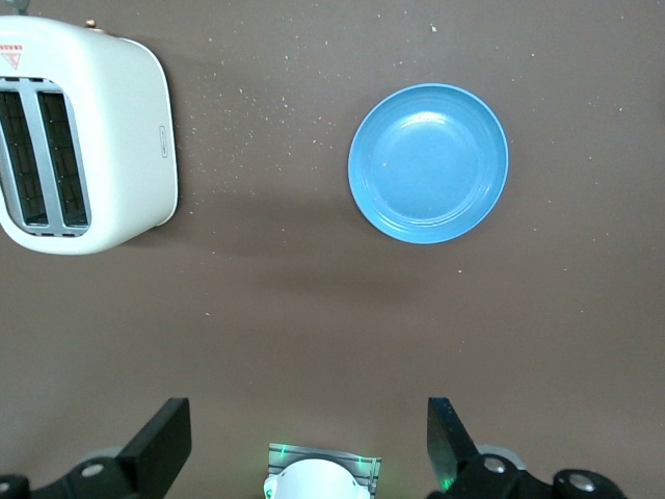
| the blue plate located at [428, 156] alignment move from the gripper's centerline | right: 0.128m / up: 0.155m |
| forward reach from the gripper tips to the blue plate | 0.365m |
